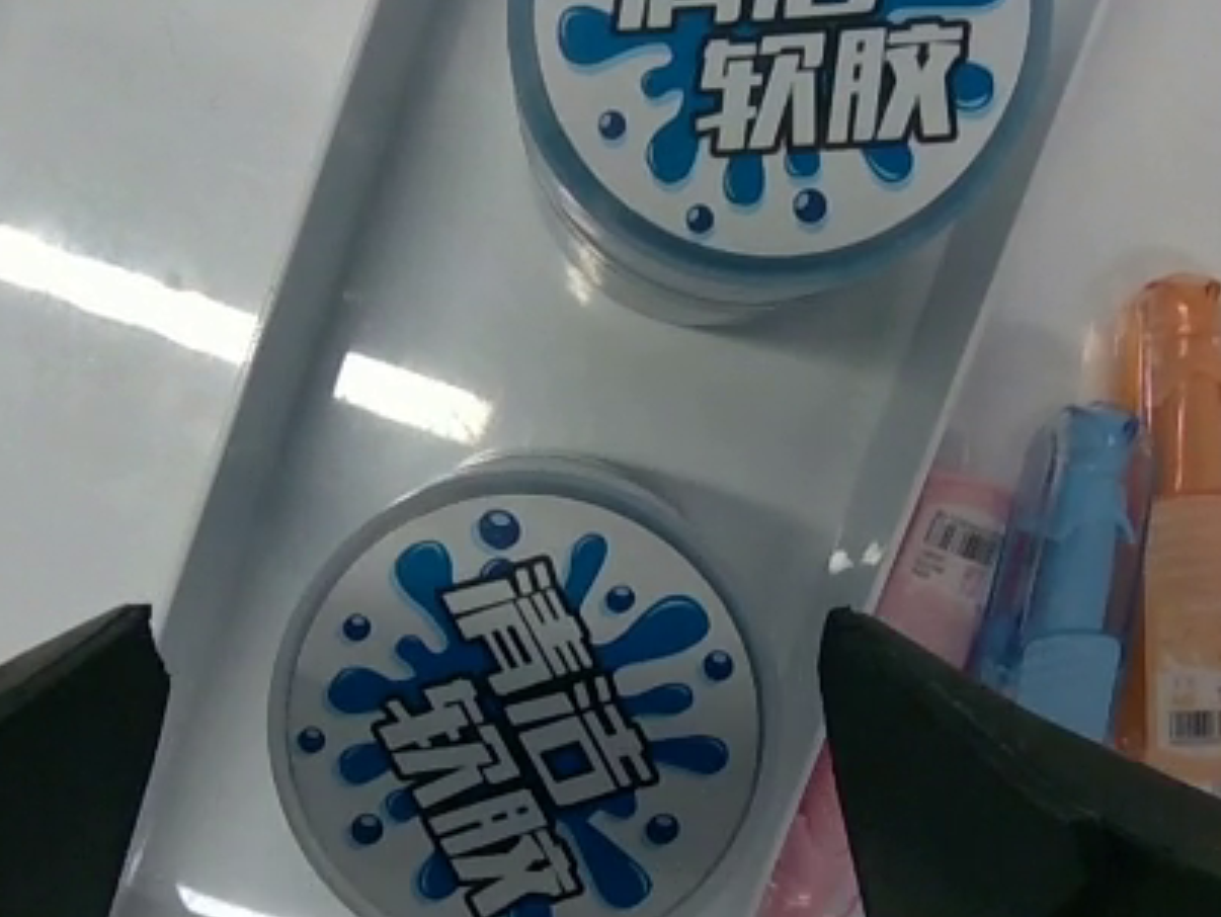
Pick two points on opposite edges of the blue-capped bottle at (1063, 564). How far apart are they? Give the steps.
Real size ≈ 2.2 cm
Endpoints: (1003, 553), (1137, 579)
Apparent size = √((1137 − 1003)² + (579 − 553)²) = 136 px
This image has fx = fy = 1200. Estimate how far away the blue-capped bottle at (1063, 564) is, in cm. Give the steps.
Distance from the camera = focal length × real size ÷ apparent size = 1200 × 2.2 ÷ 136 = 19.4 cm
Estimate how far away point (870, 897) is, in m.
0.128
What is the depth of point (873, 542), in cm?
20.6
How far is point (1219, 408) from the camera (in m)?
0.197
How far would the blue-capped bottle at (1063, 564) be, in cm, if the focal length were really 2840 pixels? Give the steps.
Distance from the camera = focal length × real size ÷ apparent size = 2840 × 2.2 ÷ 136 = 45.9 cm
